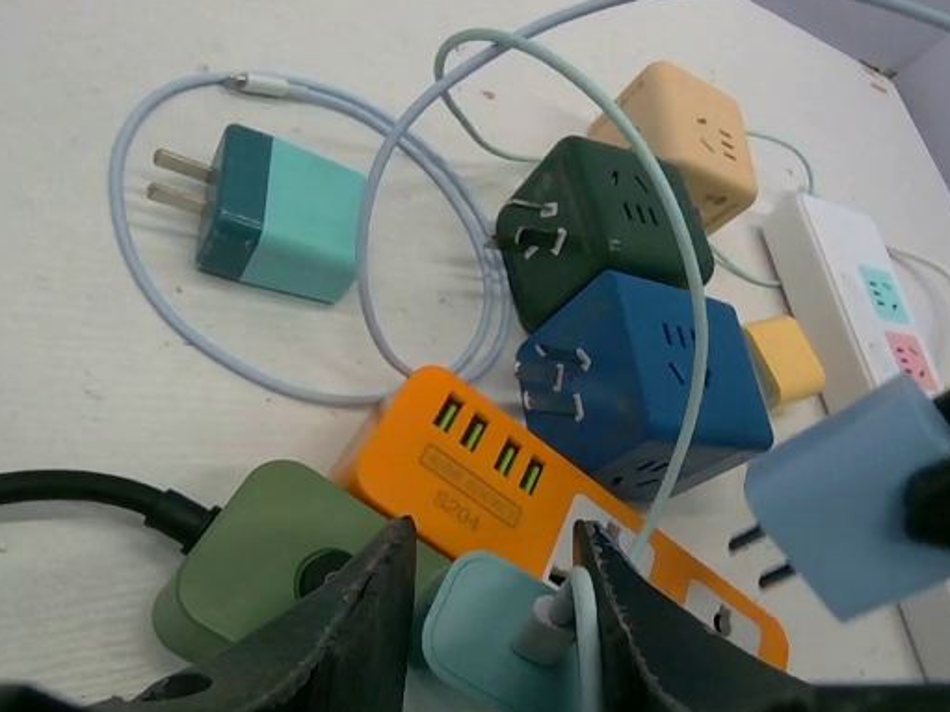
The remaining forward travel before the fingers are even with the tan cube located at x=686, y=119 is 21.5 cm.
Centering the tool tip on the tan cube located at x=686, y=119 calls for a sideways translation of 7.2 cm to the right.
The distance from the fingertips to the teal charger located at x=277, y=209 is 12.1 cm.
